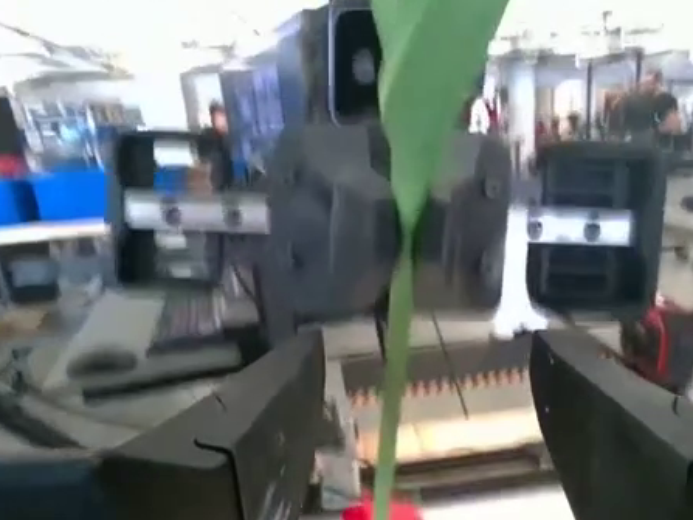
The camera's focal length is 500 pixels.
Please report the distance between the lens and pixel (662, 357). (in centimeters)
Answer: 224.7 cm
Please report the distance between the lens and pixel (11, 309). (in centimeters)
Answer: 283.1 cm
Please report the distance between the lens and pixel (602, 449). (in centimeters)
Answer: 7.4 cm
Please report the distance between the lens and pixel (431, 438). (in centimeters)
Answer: 77.2 cm
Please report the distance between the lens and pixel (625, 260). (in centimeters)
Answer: 16.2 cm
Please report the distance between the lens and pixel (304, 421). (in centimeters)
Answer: 8.6 cm
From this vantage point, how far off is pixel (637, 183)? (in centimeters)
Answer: 16.3 cm
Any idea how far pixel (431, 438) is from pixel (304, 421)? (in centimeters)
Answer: 74.4 cm
